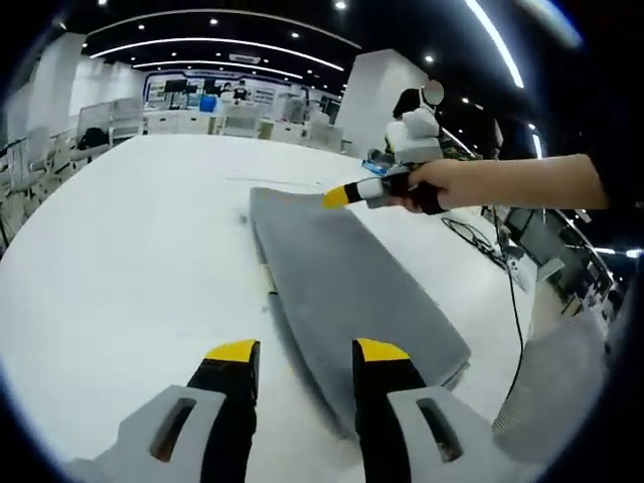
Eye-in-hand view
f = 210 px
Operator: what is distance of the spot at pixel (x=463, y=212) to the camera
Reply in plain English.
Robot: The spot at pixel (x=463, y=212) is at a depth of 1043 mm.
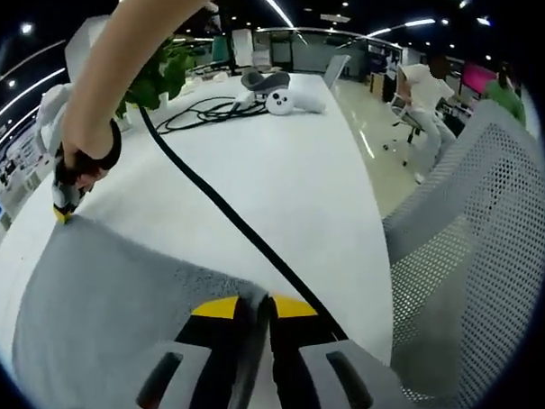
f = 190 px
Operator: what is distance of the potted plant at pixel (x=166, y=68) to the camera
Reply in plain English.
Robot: The potted plant at pixel (x=166, y=68) is at a depth of 338 mm.
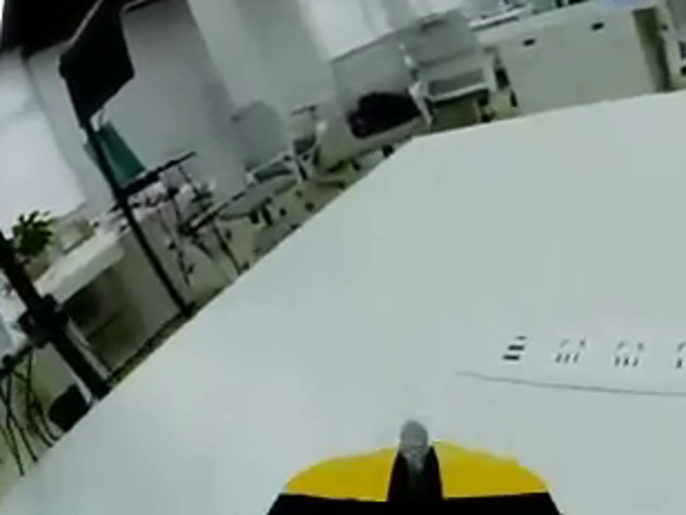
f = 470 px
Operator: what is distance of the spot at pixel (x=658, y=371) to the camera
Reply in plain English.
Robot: The spot at pixel (x=658, y=371) is at a depth of 238 mm.
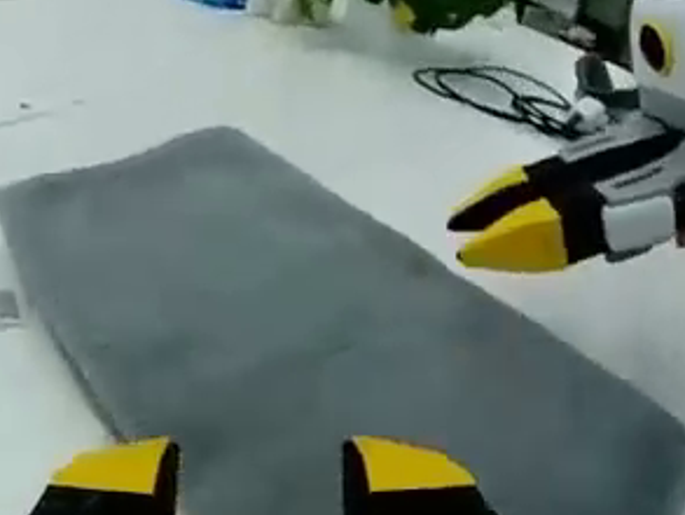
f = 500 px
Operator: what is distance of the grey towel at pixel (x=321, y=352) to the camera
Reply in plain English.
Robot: The grey towel at pixel (x=321, y=352) is at a depth of 223 mm.
